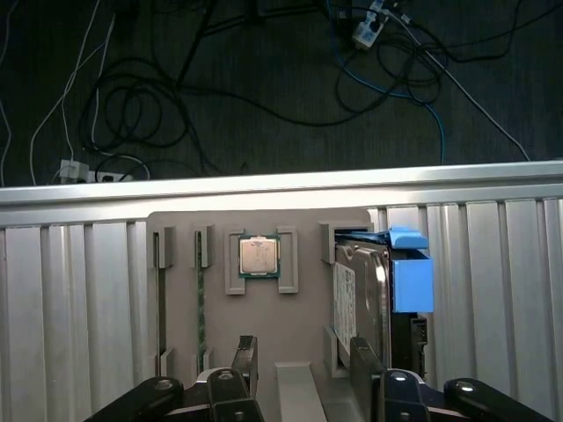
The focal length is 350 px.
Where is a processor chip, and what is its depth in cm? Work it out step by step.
Position in the image: (259, 251)
Edges: (259, 236), (259, 277)
Size in pixels = 277 - 236 = 41 px
Actual size: about 3.7 cm
Depth = focal length * actual size / size in pixels = 350 * 3.7 / 41 = 31.6 cm
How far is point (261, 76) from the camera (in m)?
1.165
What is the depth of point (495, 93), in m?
1.191
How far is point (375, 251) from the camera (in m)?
0.193
